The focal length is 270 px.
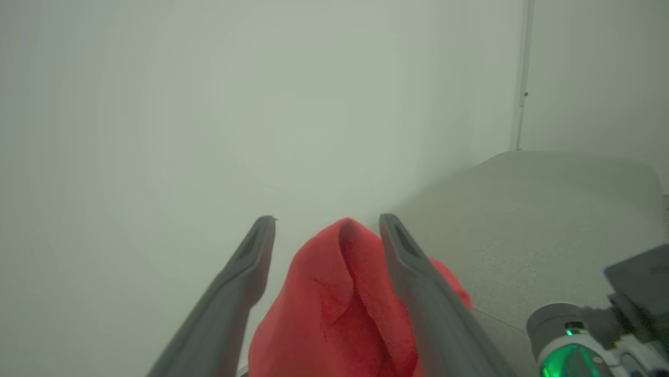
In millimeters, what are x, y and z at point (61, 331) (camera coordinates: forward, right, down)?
(391, -449, 233)

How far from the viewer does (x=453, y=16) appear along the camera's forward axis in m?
0.886

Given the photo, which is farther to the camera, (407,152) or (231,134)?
(407,152)

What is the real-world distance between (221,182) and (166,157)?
0.108m

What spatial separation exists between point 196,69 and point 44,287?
425 mm

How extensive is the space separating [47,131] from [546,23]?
1419mm

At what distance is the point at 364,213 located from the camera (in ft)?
2.831

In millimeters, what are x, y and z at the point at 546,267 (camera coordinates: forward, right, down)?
(457, 379, 141)

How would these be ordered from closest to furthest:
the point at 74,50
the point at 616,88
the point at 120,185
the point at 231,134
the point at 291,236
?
the point at 74,50 < the point at 120,185 < the point at 231,134 < the point at 291,236 < the point at 616,88

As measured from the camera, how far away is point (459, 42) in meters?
0.965

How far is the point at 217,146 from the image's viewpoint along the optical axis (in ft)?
1.695

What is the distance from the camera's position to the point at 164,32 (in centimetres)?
42.3

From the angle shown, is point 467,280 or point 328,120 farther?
point 328,120

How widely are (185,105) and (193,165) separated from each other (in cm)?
10.7

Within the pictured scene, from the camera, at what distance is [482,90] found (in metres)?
1.040

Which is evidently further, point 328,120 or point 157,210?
point 328,120

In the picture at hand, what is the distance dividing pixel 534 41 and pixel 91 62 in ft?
4.379

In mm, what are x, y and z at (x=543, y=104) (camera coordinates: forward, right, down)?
(1026, 812, -329)

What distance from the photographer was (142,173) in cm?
44.0

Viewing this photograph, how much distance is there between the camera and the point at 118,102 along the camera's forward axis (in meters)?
0.401

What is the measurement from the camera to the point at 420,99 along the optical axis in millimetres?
895

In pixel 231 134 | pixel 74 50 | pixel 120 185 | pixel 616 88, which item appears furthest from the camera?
pixel 616 88

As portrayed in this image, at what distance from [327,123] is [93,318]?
0.617 m
